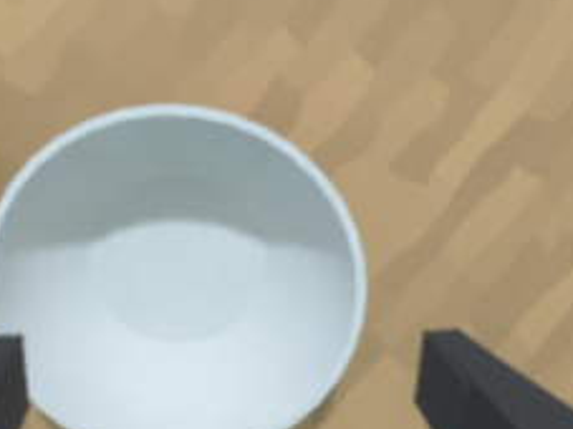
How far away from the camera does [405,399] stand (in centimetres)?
26.9

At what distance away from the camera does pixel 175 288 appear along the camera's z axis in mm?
241

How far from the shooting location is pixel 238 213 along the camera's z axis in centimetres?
23.6

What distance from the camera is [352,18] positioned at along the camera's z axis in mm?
227
